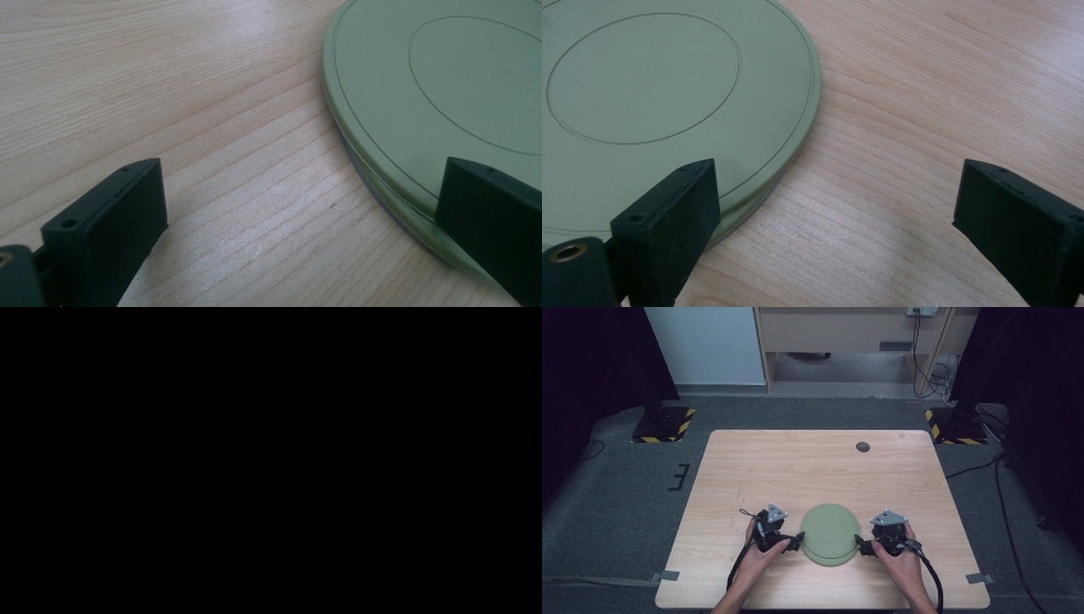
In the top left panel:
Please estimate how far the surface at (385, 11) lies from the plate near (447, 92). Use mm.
Estimated: 60 millimetres.
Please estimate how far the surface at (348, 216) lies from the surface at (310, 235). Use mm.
Estimated: 17 millimetres.
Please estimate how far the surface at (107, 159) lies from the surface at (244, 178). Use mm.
Estimated: 56 millimetres.
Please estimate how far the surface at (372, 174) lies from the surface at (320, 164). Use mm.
Estimated: 24 millimetres.
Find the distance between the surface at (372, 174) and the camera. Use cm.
10.6 centimetres or so.
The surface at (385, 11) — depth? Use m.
Somewhere near 0.153 metres.
